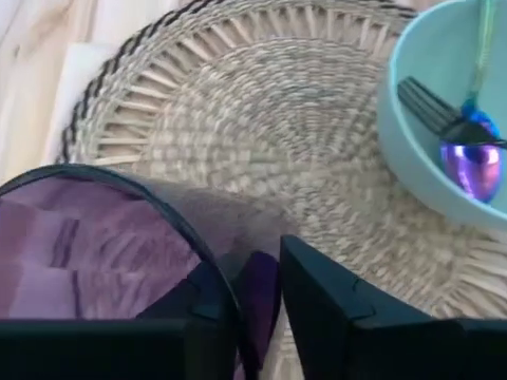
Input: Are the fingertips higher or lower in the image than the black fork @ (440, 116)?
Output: Lower
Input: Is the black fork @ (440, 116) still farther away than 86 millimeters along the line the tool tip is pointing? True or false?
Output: True
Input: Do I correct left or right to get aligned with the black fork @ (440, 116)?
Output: right
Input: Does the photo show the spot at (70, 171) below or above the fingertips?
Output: Above
